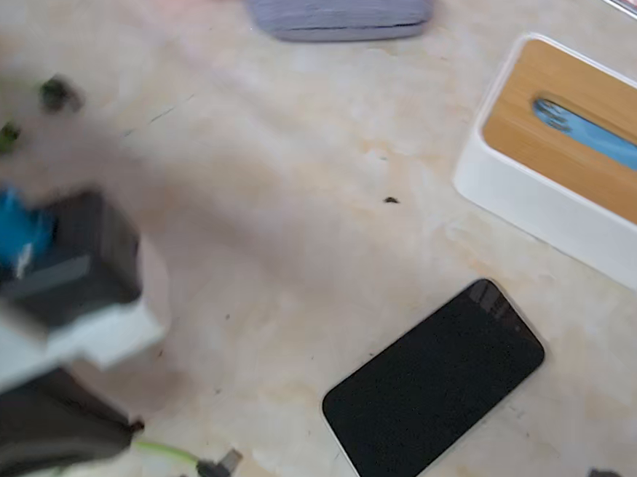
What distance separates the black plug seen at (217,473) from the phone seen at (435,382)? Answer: About 5.6 in
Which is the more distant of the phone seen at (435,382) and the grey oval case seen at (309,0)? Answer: The grey oval case
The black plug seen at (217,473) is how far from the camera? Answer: About 11.1 in
